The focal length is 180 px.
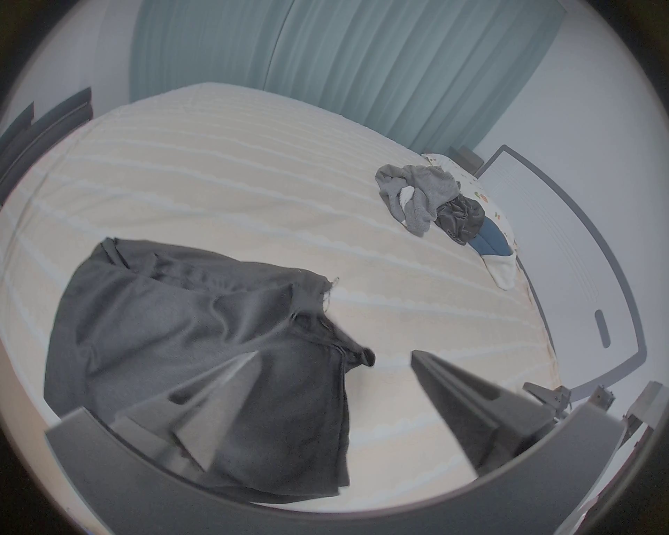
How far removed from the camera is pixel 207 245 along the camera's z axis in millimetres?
177

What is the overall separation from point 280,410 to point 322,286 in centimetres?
12.1

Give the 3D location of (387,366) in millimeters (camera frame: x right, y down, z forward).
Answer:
(61, 111, 185)

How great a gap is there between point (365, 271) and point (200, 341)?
20.6 centimetres

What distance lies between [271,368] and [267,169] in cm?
31.6

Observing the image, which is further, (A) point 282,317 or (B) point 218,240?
(B) point 218,240

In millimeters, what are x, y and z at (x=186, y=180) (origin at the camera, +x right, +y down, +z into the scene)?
(-225, -134, 213)

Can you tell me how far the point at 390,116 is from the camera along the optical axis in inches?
41.73

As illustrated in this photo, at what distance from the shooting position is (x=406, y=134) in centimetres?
117.1

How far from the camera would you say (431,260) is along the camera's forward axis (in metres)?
0.34

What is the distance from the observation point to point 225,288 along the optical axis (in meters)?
0.15

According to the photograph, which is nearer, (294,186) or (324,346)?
(324,346)

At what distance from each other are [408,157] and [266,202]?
34.94 inches

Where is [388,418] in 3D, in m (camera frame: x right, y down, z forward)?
(0.058, 0.158, 0.152)

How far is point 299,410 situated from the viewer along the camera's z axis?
121 mm

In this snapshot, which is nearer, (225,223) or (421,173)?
(225,223)

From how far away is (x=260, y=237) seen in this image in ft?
0.69

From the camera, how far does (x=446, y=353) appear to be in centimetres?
22.6

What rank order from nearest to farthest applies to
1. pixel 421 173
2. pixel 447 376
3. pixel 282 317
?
pixel 447 376
pixel 282 317
pixel 421 173

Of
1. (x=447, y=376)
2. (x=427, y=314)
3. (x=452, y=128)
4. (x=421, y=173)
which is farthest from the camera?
(x=452, y=128)

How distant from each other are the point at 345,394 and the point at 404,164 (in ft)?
2.69

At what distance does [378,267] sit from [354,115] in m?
1.38

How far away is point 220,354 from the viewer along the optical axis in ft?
0.40
